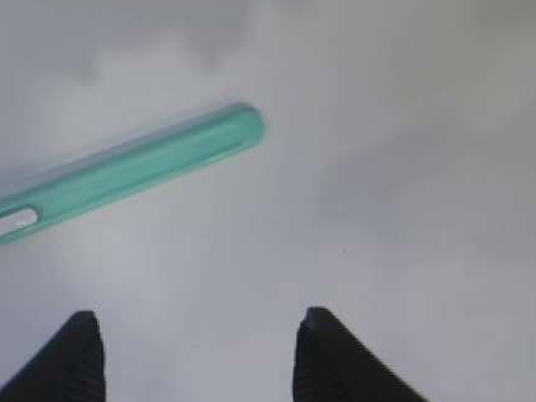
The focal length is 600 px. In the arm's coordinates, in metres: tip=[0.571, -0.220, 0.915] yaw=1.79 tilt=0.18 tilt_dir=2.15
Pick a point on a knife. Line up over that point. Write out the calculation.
Knife: at (103, 178)
Spot straight below the gripper: (138, 161)
Error right in the image ≈ -0.014 m
Error up in the image ≈ -0.006 m
Image right, in the arm's axes = (cos(yaw), sin(yaw)) = (cos(1.79), sin(1.79)) = (-0.217, 0.976)
Image up, in the arm's axes = (-sin(yaw), cos(yaw)) = (-0.976, -0.217)
Move = error right * image right + error up * image up = -0.014 * (-0.217, 0.976) + (-0.006) * (-0.976, -0.217) = (0.009, -0.012) m
Target = tip + move = (0.571, -0.220) + (0.009, -0.012) = (0.580, -0.232) m
Distance to move = sqrt(0.009^2 + (-0.012)^2) = 0.015 m
Lined up already (within 0.02 m)? 0.015 < 0.02, so yes
